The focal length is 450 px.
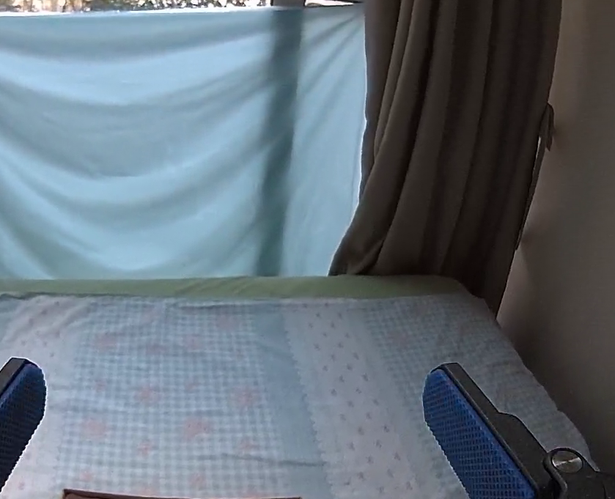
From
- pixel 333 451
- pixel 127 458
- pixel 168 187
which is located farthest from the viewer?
pixel 168 187

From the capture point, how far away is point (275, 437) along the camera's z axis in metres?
0.704

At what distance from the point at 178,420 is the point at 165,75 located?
0.780m

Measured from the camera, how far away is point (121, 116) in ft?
3.311

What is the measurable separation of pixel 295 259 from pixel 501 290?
61.7 cm

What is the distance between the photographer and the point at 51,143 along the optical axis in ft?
3.258

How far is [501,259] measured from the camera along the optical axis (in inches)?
45.87

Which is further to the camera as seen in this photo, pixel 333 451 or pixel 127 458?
pixel 333 451

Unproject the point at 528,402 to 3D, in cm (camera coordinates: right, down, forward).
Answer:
(46.6, 31.3, 81.7)

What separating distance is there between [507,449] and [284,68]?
1087 millimetres

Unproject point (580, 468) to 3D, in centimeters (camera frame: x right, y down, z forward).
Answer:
(5.7, 4.4, 7.2)

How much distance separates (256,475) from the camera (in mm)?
638

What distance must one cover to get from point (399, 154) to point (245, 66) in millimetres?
424

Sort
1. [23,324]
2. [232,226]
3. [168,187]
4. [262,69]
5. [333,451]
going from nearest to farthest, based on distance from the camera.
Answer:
[333,451], [23,324], [262,69], [168,187], [232,226]

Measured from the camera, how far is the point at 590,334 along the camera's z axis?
2.971 feet

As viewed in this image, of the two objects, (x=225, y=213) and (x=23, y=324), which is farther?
(x=225, y=213)

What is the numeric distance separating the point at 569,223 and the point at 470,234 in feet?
0.953

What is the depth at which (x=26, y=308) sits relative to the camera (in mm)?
841

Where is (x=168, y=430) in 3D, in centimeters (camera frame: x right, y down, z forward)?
(-22.1, 30.3, 67.9)

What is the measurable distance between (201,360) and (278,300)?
247mm

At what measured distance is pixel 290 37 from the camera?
1.015 meters

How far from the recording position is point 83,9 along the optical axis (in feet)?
2.913

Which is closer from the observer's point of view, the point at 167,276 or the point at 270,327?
the point at 270,327
